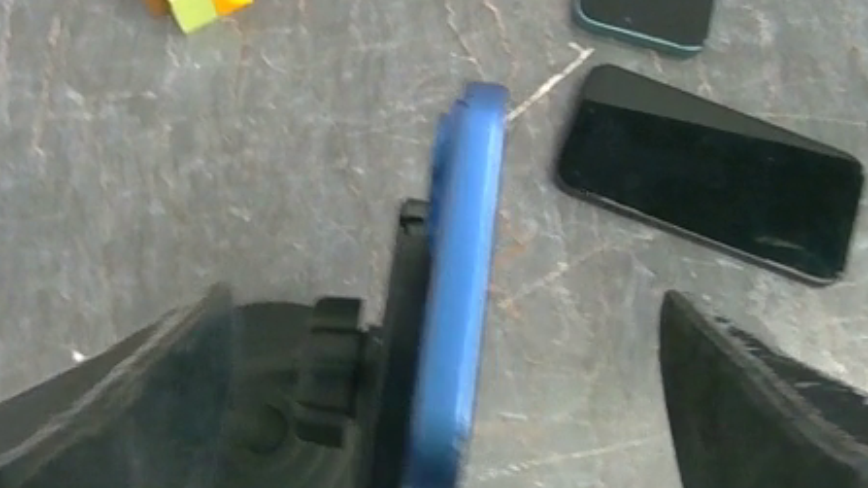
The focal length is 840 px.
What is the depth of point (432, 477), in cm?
11.6
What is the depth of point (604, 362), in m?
0.383
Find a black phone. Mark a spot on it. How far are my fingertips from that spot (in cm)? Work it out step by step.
Where the fingertips would meet: at (450, 314), depth ≈ 14.9 cm
Black phone: at (668, 158), depth ≈ 40.9 cm
Ahead = object depth - fingertip depth = 40.9 - 14.9 = 26.0 cm
Right of the fingertips ≈ 10.3 cm
Down from the fingertips ≈ -4.3 cm
Straight-line distance = sqrt(ahead^2 + right^2 + down^2) = sqrt(26.0^2 + 10.3^2 + (-4.3)^2) = 28.3 cm
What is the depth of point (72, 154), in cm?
39.9
